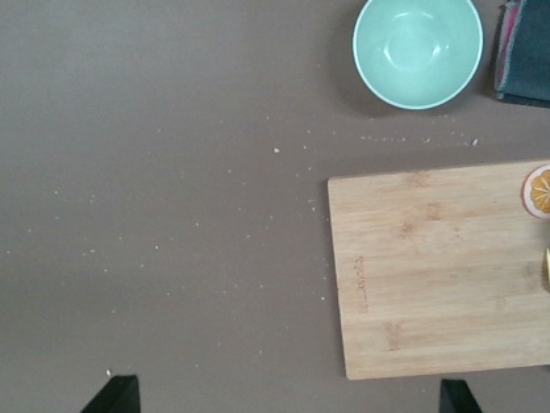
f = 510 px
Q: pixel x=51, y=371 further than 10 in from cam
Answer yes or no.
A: yes
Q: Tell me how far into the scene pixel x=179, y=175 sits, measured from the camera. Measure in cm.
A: 56.8 cm
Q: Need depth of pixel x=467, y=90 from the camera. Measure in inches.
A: 20.0 in
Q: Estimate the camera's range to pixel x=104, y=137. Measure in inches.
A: 22.4 in
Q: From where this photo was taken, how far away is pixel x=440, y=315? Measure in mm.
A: 551 mm
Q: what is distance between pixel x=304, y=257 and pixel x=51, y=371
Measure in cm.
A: 34.1 cm
